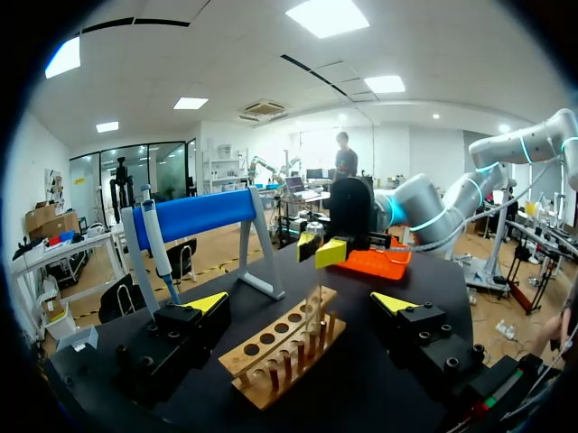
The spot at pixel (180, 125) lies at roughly 3.89 m from the camera.
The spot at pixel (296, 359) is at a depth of 0.27 m.
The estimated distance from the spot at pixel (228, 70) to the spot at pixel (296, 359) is 3.08 m.
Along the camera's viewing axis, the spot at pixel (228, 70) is 1.90 m out.
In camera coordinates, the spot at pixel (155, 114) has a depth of 2.68 m.
